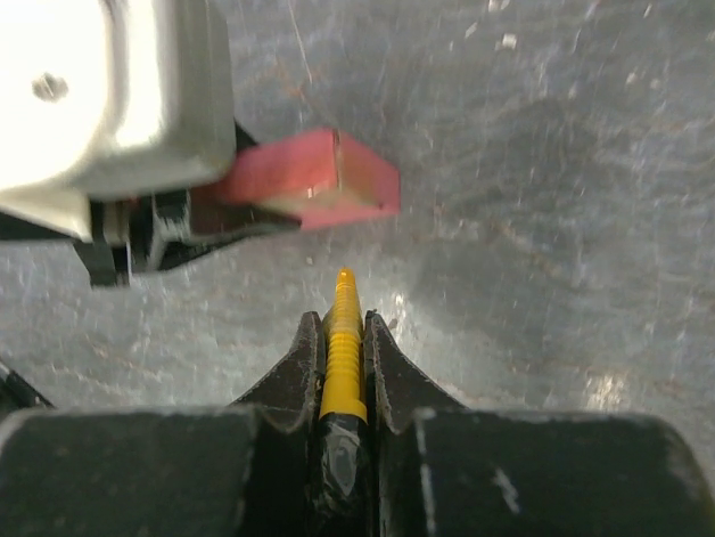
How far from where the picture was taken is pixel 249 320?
11.45 inches

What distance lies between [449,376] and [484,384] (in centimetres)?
1.8

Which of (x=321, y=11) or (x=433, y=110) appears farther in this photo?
(x=321, y=11)

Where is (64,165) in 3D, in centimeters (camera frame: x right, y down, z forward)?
(-5.3, -1.8, 7.9)

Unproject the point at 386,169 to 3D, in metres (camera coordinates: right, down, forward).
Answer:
(0.015, -0.053, 0.238)

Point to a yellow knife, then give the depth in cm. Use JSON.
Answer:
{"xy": [343, 366], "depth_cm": 10.4}

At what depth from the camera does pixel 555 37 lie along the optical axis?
0.230 meters

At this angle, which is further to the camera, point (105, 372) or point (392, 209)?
point (105, 372)

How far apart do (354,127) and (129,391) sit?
25.3 cm

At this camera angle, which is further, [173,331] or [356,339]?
[173,331]

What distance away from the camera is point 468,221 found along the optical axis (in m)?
0.239

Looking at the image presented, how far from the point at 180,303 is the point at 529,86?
0.861 feet

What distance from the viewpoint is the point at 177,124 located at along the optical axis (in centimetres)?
8.0

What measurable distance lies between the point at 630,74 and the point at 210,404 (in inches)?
12.09

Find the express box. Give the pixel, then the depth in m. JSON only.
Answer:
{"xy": [317, 178], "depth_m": 0.185}

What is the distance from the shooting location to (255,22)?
31.3 cm

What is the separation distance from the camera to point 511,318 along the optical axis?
0.225 m

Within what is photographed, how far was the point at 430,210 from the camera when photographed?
24.8 centimetres

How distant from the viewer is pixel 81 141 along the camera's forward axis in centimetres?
7.7
